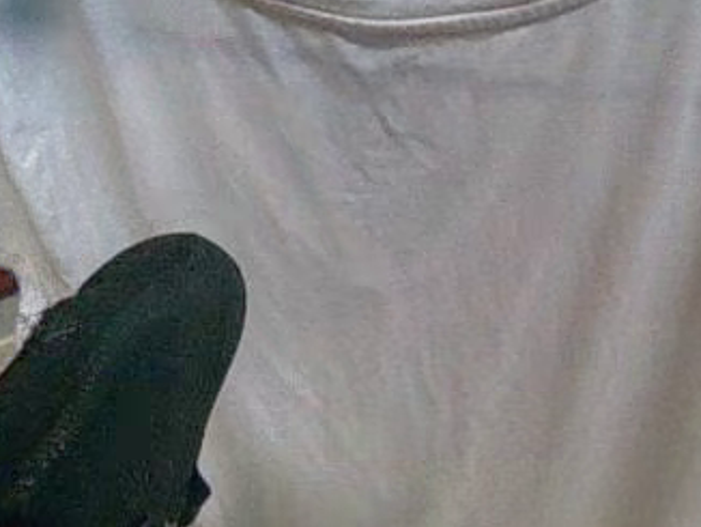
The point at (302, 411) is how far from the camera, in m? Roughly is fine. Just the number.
0.48
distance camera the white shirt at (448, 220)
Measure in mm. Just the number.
374
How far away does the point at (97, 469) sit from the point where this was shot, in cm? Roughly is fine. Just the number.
7
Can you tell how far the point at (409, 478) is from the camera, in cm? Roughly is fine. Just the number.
49
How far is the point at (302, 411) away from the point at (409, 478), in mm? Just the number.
71
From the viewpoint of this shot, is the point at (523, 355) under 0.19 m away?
No.
